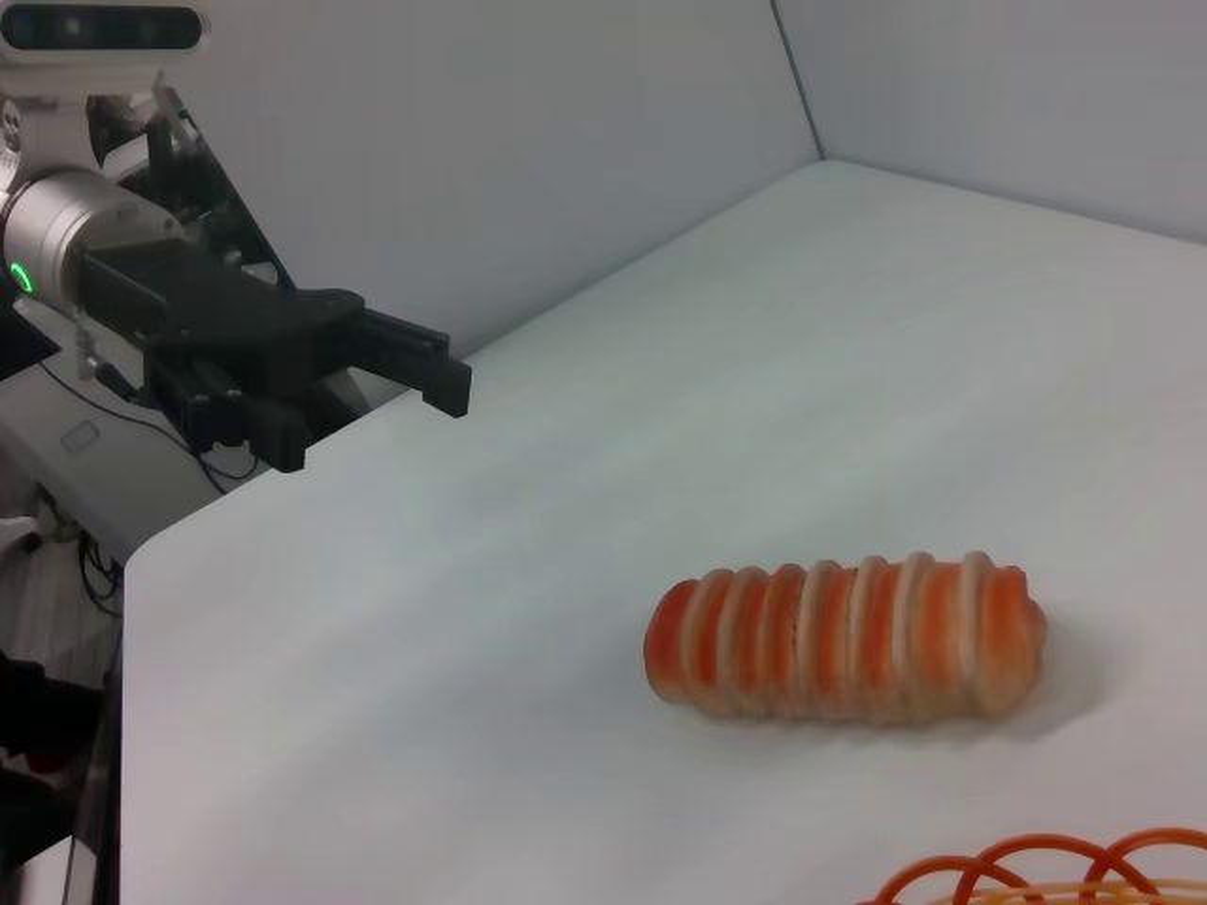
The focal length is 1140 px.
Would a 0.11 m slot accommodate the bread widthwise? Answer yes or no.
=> Yes
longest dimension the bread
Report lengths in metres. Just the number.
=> 0.145
